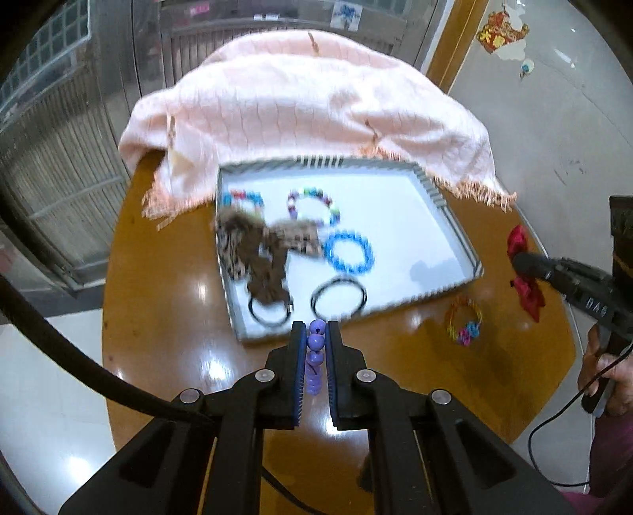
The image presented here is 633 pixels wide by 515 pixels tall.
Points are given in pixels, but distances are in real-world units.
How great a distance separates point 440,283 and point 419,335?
0.282 feet

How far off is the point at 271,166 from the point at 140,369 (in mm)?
304

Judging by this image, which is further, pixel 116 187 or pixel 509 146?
pixel 116 187

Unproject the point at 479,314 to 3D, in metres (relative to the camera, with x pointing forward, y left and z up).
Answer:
(0.291, -0.235, -0.071)

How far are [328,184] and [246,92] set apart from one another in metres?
0.19

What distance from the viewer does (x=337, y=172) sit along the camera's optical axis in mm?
357

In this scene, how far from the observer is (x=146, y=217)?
276 millimetres

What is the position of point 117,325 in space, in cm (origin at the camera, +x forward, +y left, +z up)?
(20.4, 23.0, -6.9)

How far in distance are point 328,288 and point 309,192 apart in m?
0.14

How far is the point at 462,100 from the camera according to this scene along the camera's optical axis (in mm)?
540

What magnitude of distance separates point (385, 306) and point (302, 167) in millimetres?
226

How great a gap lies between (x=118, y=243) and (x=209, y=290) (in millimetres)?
165

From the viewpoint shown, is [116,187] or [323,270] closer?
[323,270]

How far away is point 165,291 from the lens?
0.24 meters

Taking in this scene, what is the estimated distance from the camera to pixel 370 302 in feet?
0.89

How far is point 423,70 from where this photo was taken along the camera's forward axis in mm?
523

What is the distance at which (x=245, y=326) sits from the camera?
232 millimetres

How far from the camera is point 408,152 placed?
0.42m

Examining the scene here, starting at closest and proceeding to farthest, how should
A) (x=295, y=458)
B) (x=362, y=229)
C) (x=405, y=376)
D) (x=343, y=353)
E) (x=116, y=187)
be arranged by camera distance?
1. (x=343, y=353)
2. (x=295, y=458)
3. (x=405, y=376)
4. (x=362, y=229)
5. (x=116, y=187)

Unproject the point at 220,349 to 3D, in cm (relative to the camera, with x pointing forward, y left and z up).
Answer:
(22.1, 9.8, -8.4)

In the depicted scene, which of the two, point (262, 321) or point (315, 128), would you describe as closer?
point (262, 321)

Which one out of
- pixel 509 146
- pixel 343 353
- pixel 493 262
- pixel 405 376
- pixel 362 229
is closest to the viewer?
pixel 343 353

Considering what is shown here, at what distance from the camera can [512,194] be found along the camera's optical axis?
17.73 inches
